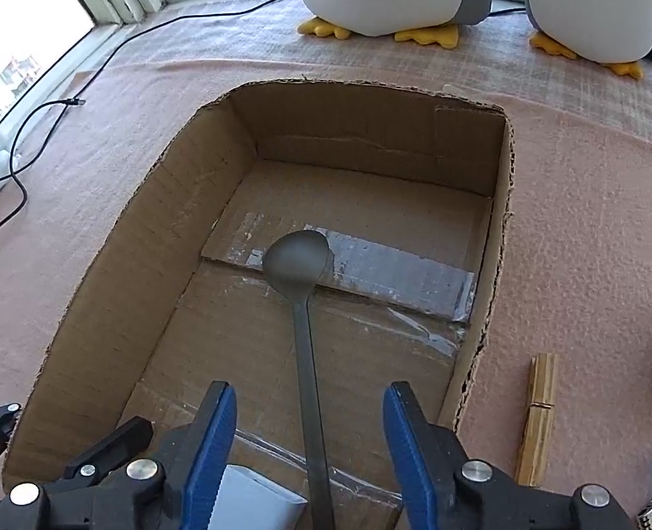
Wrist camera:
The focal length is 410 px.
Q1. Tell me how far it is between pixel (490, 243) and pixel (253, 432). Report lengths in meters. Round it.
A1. Approx. 0.14 meters

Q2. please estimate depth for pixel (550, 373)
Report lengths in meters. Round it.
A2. Approx. 0.16 meters

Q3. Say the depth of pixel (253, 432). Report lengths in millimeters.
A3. Approx. 179 millimeters

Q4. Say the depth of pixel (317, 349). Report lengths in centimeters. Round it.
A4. Approx. 19 centimeters

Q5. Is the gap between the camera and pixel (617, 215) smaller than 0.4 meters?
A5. Yes

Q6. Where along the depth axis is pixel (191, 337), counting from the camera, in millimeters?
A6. Approx. 213 millimeters

